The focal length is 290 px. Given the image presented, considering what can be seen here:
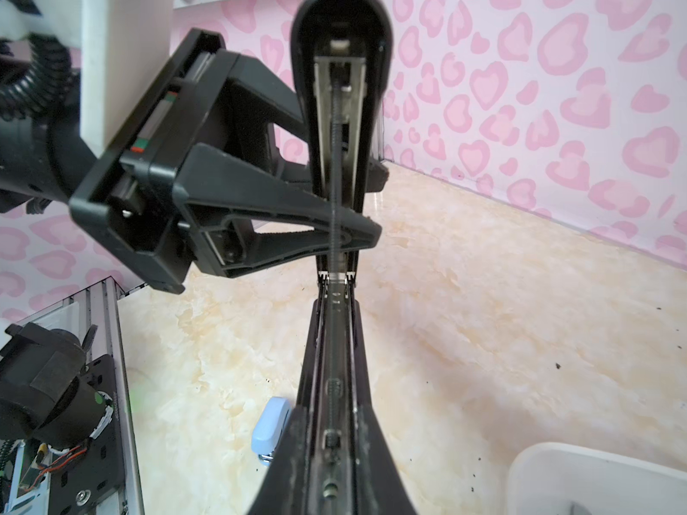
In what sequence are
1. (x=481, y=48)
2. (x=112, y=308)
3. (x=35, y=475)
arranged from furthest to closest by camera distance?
(x=481, y=48) → (x=112, y=308) → (x=35, y=475)

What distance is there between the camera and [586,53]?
1.446 feet

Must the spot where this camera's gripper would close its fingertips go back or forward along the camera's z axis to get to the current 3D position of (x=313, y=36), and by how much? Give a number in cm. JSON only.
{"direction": "back", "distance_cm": 2.2}

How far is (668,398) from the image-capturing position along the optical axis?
1.036ft

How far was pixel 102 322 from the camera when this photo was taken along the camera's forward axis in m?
0.49

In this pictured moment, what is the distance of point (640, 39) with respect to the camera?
1.302 feet

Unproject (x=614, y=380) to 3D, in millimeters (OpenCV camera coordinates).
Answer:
(298, 127, 334)

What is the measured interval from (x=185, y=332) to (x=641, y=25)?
0.75 m

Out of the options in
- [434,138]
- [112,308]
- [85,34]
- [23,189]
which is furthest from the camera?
[434,138]

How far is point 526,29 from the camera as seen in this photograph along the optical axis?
481 millimetres

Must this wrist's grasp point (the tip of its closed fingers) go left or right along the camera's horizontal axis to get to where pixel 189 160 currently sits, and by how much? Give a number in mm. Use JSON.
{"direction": "left", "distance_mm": 46}

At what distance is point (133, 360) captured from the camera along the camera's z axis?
1.390 ft

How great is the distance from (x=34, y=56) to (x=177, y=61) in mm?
46

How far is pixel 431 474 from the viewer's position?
0.29 meters

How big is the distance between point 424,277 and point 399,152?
451 millimetres

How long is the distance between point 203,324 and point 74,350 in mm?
174

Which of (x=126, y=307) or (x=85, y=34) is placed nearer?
(x=85, y=34)

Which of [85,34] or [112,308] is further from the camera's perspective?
[112,308]

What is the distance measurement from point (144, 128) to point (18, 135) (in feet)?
0.18

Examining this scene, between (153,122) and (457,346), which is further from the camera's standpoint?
(457,346)

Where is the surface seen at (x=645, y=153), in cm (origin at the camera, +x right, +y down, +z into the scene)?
(43.3, -14.0, 43.8)

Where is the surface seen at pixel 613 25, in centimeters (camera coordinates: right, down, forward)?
(36.3, -29.4, 41.0)

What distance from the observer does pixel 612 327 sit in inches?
14.99

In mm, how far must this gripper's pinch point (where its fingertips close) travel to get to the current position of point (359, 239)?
67

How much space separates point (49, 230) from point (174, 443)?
44.2cm

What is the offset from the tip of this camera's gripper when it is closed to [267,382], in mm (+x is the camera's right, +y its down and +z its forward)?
(-95, 104, 282)

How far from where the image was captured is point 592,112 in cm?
46.3
